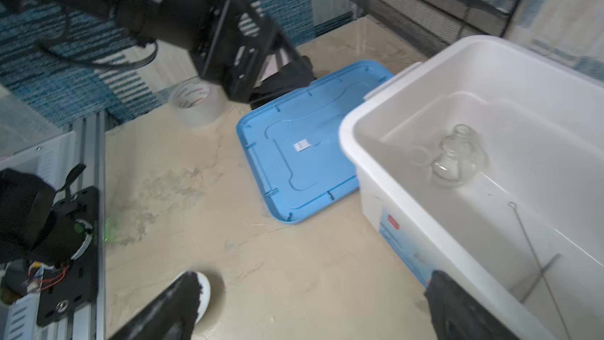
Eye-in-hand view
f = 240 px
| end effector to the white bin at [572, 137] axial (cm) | 17 |
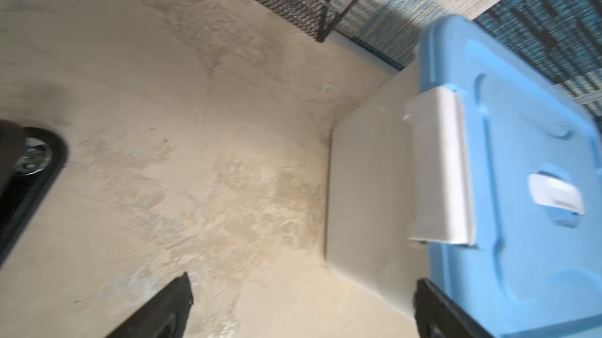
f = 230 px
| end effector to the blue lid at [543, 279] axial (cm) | 5 |
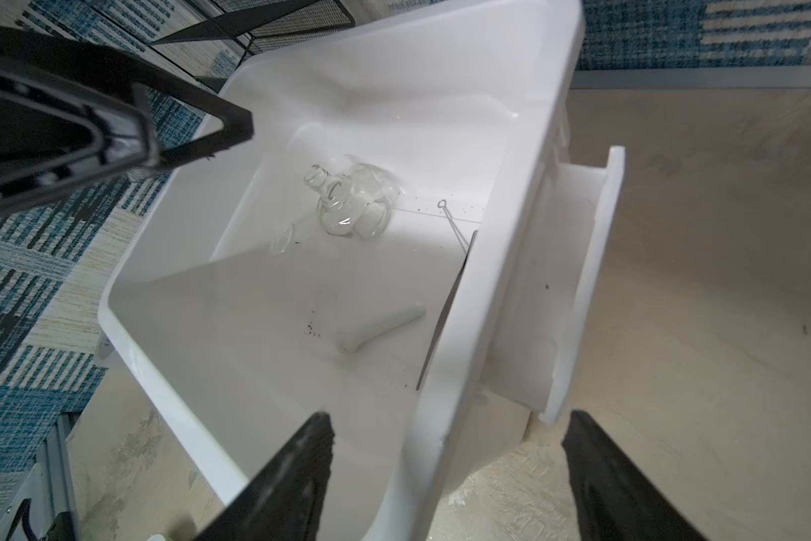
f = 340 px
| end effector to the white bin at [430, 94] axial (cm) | 19 |
